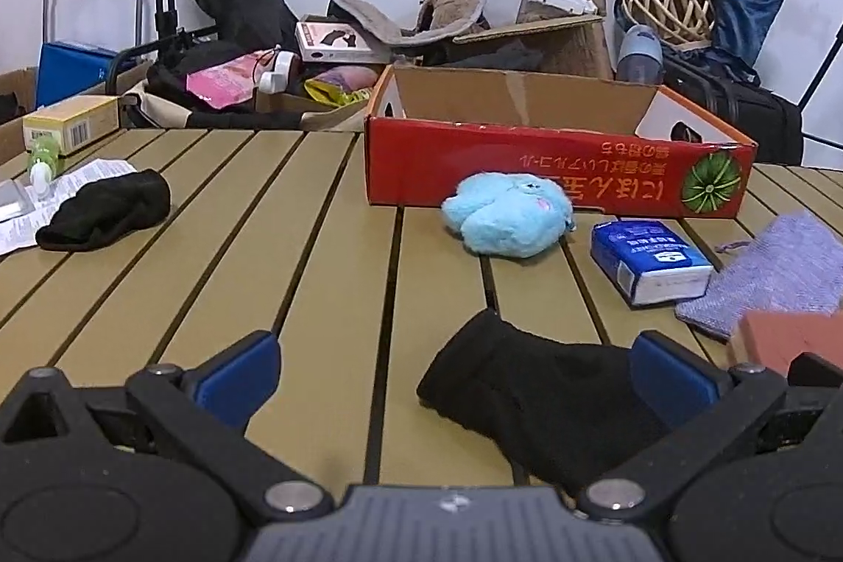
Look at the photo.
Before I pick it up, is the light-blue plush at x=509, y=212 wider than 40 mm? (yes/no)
Yes
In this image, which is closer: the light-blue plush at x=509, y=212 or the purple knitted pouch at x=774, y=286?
The purple knitted pouch
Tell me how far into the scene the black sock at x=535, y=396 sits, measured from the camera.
Approx. 214 mm
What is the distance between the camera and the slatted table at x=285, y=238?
Approx. 373 mm
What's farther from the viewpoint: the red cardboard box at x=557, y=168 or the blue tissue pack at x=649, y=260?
The red cardboard box
